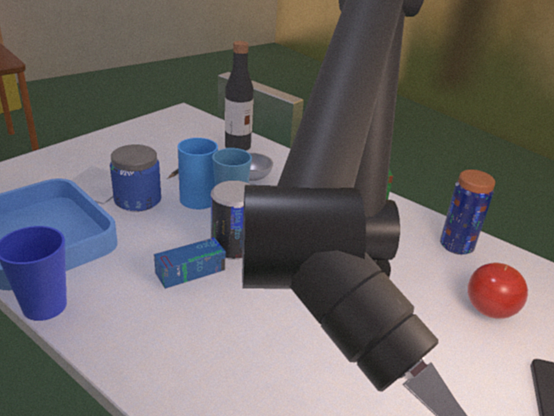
Prompt: Camera-to-jar at (467, 211) range, in centimeters? Roughly is fine.
Response: 88

Prompt: camera distance: the box at (189, 262) less than the bottle at (238, 101)? Return a boolean.
Response: True

Prompt: Is it the case that the can at (228, 216) lies farther from the camera than the spot at (251, 188)? Return a boolean.
Response: True

Prompt: Can you tell how far the spot at (236, 213) is from the camera, in centimeters? Roughly is fine.
Response: 83

